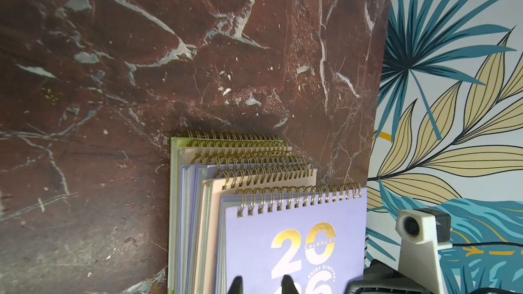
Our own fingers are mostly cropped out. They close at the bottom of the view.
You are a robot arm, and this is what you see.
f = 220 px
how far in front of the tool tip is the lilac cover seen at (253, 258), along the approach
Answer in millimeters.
57 mm.
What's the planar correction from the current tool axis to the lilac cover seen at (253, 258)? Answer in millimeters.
Left by 7 mm and down by 52 mm.
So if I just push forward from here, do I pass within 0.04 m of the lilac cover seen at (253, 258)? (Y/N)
N.
